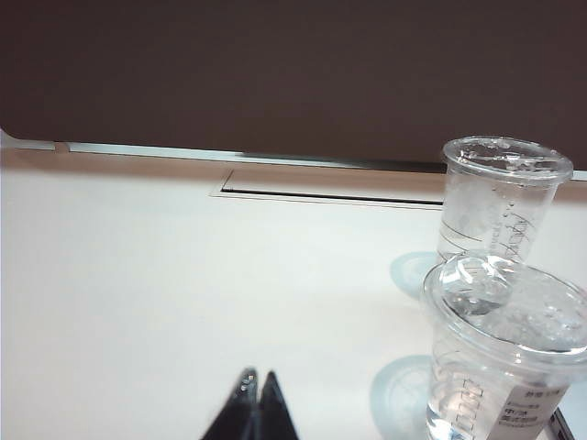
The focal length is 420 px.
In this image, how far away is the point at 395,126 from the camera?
0.682 metres

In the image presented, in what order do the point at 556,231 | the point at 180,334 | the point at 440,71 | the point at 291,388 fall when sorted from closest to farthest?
the point at 291,388 < the point at 180,334 < the point at 556,231 < the point at 440,71

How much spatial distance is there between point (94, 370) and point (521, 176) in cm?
34.7

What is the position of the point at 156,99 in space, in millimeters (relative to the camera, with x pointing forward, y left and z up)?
(682, 236, 199)

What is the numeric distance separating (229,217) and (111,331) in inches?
9.13

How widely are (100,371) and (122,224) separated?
249 millimetres

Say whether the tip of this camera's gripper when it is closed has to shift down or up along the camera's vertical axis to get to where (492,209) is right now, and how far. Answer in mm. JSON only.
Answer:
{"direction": "up", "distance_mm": 47}

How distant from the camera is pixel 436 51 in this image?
0.618m

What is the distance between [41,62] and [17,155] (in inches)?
7.15

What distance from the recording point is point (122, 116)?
27.68 inches

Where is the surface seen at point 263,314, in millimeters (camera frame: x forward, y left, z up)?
(380, 34, -86)

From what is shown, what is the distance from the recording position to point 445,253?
0.376 metres

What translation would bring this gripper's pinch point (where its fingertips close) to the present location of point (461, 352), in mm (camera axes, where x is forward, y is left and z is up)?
(117, -91, -29)

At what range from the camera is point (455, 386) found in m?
0.229

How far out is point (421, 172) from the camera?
742mm

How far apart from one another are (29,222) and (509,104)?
70.0 centimetres

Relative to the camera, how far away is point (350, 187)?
2.189ft

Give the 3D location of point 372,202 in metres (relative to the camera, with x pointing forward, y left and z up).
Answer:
(0.618, -0.106, 0.028)

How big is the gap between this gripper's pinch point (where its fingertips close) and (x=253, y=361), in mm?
246

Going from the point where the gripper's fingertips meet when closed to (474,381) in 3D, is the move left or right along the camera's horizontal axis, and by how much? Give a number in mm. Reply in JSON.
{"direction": "right", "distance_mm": 98}

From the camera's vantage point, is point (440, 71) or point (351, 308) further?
point (440, 71)

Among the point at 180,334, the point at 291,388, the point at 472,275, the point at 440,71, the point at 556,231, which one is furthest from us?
the point at 440,71

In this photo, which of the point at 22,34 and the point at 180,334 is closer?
the point at 180,334

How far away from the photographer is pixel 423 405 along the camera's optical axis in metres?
0.298

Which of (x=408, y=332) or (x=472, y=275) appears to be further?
(x=408, y=332)

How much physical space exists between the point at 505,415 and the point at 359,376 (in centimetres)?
12.4

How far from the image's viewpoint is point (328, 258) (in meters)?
0.472
